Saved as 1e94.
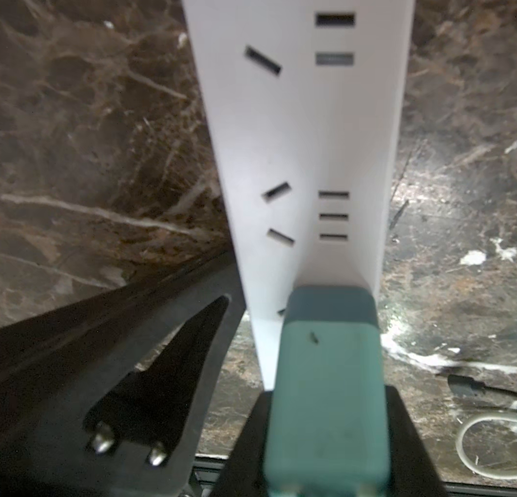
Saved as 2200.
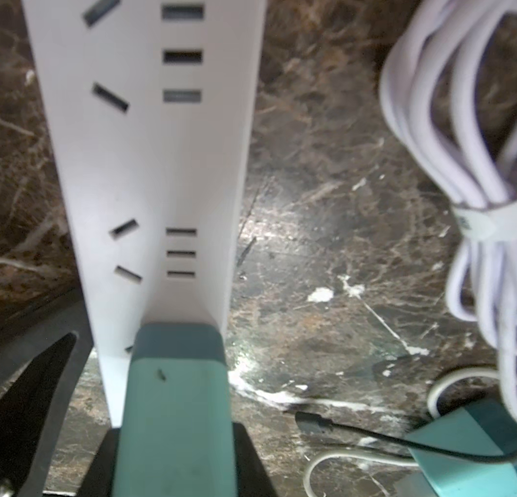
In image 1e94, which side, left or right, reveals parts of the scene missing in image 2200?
left
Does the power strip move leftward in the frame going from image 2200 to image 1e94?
no
